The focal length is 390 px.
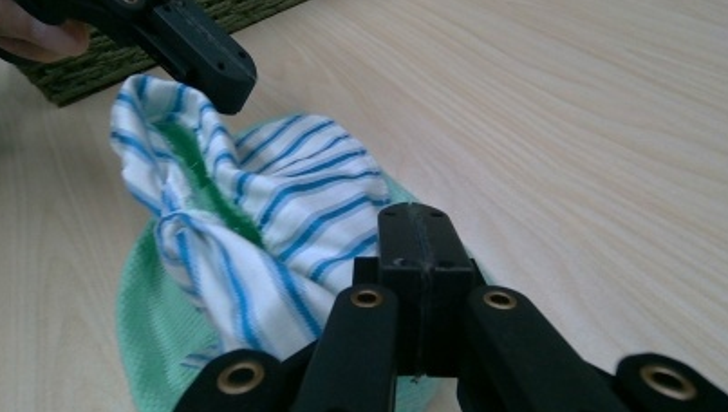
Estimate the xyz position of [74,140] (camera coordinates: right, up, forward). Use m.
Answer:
(-0.201, 0.046, 0.274)

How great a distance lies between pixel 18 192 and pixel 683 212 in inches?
14.60

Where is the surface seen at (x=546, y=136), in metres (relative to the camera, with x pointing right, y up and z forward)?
(0.101, 0.039, 0.215)

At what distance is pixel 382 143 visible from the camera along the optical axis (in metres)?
0.229

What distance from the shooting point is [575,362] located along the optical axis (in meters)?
0.053

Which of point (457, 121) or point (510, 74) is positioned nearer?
point (457, 121)

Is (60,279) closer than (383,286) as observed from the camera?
No

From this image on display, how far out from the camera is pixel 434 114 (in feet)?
0.780

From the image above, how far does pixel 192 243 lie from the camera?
0.318 ft

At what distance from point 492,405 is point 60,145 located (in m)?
0.321

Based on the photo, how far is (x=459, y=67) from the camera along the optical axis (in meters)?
0.262

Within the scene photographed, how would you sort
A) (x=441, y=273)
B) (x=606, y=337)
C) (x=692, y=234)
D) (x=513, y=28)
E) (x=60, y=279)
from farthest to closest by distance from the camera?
1. (x=513, y=28)
2. (x=60, y=279)
3. (x=692, y=234)
4. (x=606, y=337)
5. (x=441, y=273)

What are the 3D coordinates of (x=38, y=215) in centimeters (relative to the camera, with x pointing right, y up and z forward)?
(-19.2, -0.6, 23.3)

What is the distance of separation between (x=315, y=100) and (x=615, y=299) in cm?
20.2

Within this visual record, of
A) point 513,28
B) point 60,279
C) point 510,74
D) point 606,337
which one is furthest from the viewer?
point 513,28

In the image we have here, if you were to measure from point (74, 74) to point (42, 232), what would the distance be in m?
0.133

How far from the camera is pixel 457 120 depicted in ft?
0.762

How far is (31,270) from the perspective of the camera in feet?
0.684

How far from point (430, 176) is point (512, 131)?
2.23 inches

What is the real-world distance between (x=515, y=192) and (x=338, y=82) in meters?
0.143

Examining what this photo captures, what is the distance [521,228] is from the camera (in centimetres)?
18.3

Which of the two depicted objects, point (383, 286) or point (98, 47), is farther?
point (98, 47)

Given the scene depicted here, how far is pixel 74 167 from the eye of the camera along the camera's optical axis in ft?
0.839
